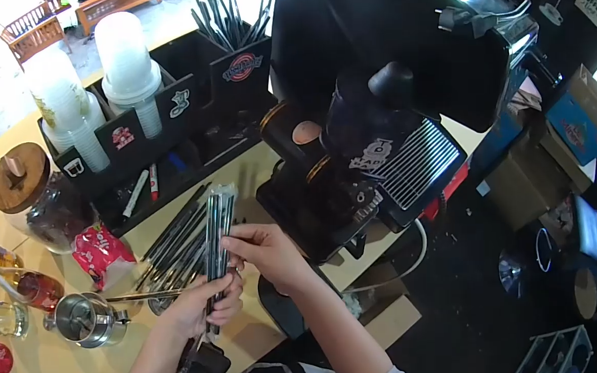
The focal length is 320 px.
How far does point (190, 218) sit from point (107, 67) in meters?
0.320

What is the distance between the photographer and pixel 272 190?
605 millimetres

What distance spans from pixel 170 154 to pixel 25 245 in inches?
15.28

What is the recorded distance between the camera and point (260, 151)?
0.685m

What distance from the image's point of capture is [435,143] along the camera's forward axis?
668mm

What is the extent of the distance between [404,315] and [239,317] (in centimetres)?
100.8

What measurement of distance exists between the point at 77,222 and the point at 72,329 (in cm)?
20.2

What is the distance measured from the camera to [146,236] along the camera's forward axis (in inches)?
21.36

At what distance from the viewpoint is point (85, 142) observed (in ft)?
1.237

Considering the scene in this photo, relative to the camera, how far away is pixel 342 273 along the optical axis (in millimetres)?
594

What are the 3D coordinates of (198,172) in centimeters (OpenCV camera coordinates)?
(-19.8, -3.0, 60.6)

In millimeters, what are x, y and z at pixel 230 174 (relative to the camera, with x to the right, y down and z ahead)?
(-139, -25, 638)

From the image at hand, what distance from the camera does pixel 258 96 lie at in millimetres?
689

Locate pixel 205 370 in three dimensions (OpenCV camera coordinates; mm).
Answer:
(-147, 309, 447)

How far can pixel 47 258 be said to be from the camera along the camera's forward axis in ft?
1.541

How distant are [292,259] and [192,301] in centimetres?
14.0

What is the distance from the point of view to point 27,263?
0.455 m
